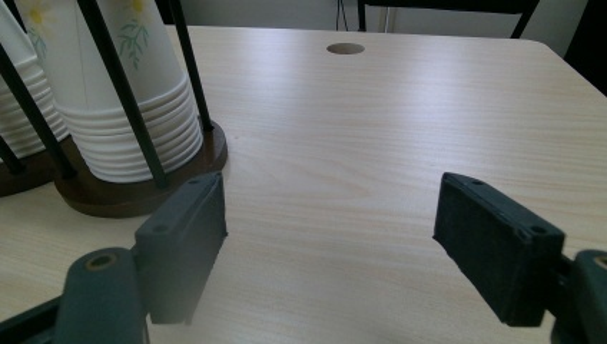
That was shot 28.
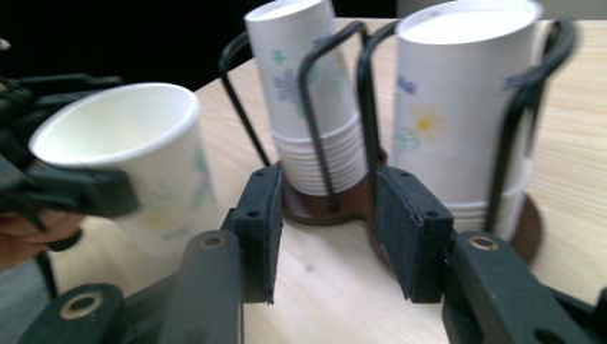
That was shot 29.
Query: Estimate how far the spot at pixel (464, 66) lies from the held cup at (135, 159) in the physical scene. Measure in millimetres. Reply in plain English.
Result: Around 135 mm.
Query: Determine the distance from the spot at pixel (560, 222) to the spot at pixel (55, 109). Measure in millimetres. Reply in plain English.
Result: Around 310 mm.
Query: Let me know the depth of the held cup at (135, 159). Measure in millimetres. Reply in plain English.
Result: Roughly 128 mm from the viewpoint.
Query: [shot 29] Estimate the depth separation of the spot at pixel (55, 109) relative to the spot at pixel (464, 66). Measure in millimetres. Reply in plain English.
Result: About 56 mm.
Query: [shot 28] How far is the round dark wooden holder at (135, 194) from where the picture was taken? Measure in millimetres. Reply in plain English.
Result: Depth: 176 mm.
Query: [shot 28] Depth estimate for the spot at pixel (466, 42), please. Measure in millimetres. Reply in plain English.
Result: 413 mm, roughly.
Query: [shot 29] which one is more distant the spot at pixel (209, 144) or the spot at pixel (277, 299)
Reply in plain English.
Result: The spot at pixel (209, 144).
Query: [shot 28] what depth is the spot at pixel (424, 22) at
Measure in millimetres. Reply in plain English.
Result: About 1318 mm from the camera.
